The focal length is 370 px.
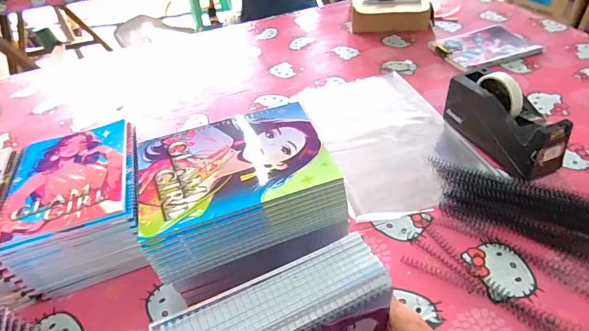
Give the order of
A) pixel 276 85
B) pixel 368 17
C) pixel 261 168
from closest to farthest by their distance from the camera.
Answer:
pixel 261 168
pixel 276 85
pixel 368 17

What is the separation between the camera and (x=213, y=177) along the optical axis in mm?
385

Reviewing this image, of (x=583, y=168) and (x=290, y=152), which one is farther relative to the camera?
(x=583, y=168)

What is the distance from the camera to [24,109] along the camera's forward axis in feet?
2.909

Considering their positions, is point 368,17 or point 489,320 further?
point 368,17

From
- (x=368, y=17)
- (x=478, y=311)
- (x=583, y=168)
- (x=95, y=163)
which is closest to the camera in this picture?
(x=478, y=311)

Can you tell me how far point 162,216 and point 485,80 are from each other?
21.47 inches

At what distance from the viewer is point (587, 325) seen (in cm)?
39.9

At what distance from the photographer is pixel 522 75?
0.794 metres

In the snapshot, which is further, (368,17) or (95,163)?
(368,17)

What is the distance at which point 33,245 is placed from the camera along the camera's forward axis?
0.435 m

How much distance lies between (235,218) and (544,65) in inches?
32.13

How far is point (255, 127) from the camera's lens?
17.01 inches

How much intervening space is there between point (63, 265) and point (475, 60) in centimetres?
86.6

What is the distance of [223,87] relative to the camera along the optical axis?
0.872 metres

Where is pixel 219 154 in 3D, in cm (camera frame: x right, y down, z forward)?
(-8.2, -1.2, 40.8)

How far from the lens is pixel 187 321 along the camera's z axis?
305 mm

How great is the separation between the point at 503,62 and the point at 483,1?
38.9 cm

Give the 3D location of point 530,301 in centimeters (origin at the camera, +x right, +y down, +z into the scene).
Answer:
(28.2, 16.2, 43.1)

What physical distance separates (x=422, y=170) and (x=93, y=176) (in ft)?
1.616

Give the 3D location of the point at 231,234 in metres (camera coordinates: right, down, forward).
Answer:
(-0.061, 0.066, 0.356)

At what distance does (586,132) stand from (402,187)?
34.7 cm

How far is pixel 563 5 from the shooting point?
168.7cm
